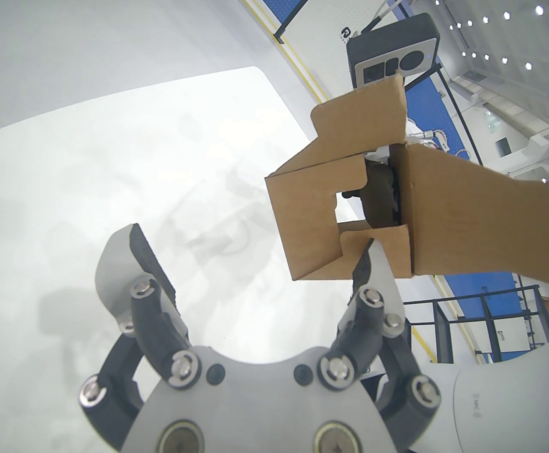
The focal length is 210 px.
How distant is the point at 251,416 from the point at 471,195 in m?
0.11

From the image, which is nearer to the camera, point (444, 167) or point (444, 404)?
point (444, 167)

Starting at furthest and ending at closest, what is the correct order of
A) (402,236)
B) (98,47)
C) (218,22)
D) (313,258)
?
(218,22)
(98,47)
(313,258)
(402,236)

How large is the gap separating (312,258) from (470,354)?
474.3cm

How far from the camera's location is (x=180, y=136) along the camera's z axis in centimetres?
31.4

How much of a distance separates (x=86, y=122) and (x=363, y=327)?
0.33m

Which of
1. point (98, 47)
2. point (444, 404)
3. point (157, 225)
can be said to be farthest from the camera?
point (98, 47)

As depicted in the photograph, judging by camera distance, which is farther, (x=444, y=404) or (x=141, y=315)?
(x=444, y=404)

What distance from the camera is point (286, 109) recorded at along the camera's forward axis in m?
0.58

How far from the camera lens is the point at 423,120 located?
2.25 meters

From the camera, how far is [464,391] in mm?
326

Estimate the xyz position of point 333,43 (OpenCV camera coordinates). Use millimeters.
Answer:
(819, -2133, 2213)

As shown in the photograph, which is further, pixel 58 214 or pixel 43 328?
pixel 58 214

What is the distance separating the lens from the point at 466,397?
0.32 meters

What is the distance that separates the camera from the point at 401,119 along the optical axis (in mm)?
89

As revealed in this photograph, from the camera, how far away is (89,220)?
20.6cm

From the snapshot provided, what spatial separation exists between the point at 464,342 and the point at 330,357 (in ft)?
15.28

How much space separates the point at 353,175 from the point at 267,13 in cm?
338.9

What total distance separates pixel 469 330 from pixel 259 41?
5038 millimetres

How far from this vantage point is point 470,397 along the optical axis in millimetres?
312

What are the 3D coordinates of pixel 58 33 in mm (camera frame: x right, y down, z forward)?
(-933, -905, 794)

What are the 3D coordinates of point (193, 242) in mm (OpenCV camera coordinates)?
(-93, 16, 278)

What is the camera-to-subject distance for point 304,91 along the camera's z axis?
238.9 centimetres
